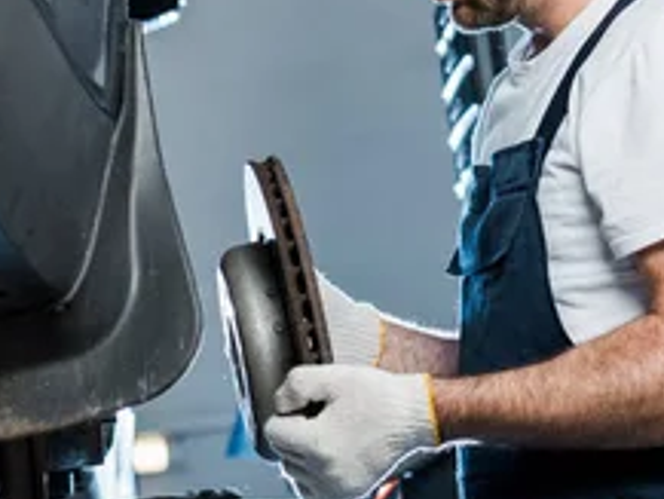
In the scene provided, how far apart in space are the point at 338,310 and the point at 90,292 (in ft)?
2.22

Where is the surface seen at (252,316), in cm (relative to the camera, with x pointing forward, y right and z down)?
(198, -7, 6)

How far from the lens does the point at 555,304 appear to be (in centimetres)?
196

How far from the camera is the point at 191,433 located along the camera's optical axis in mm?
5502

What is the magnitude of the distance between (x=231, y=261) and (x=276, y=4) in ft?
12.4

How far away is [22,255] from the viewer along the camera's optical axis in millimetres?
1399

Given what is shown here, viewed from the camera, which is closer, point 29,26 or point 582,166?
point 29,26

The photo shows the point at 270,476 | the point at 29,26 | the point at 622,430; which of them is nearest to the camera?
the point at 29,26

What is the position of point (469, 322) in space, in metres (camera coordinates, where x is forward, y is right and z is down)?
(2.05, 0.13, 0.07)

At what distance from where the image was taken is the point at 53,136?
1.35 metres

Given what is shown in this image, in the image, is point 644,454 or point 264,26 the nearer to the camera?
point 644,454

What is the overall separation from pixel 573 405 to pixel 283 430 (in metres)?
0.26

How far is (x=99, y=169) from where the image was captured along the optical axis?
1.50 meters

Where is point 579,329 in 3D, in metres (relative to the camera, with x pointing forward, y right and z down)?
(1.94, 0.21, 0.07)

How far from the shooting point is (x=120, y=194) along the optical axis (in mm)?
1603

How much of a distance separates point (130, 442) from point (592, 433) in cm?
145

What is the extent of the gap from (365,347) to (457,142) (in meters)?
1.70

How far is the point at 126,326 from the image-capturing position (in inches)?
65.1

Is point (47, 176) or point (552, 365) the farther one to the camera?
point (552, 365)

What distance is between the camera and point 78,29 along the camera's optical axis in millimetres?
1402

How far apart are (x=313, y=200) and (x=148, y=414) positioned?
26.7 inches

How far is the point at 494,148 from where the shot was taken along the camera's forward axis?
212 centimetres

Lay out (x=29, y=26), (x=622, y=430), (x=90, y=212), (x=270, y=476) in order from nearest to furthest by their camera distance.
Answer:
(x=29, y=26) < (x=90, y=212) < (x=622, y=430) < (x=270, y=476)
